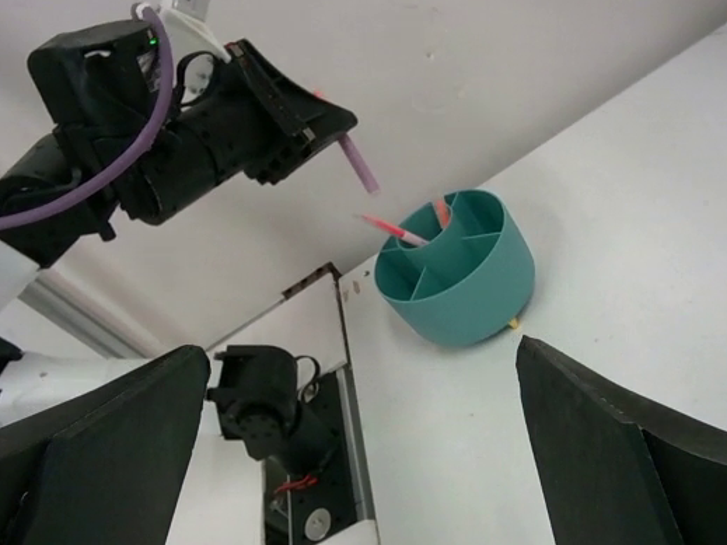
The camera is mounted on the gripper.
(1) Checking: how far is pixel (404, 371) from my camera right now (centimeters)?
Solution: It's about 58.8cm away.
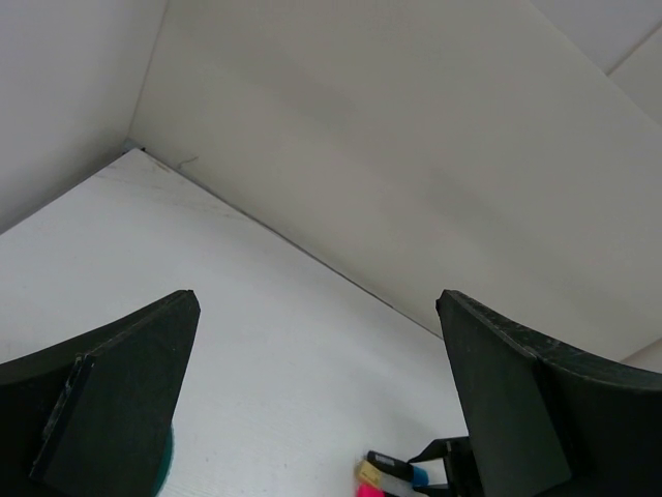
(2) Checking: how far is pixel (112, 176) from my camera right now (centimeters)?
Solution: It's about 63.9cm away.
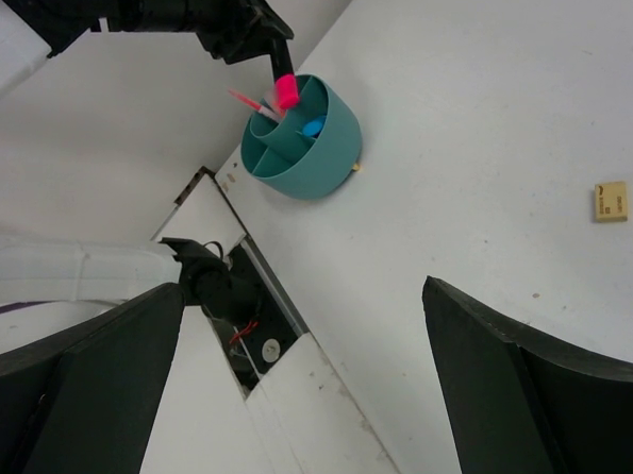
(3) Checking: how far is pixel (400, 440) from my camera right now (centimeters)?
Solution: It's about 40.7cm away.
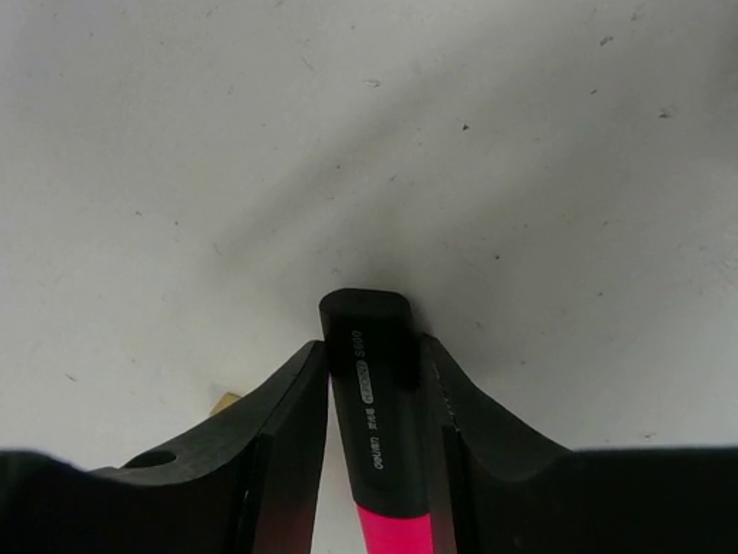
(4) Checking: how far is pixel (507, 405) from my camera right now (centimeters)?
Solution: It's about 15.4cm away.
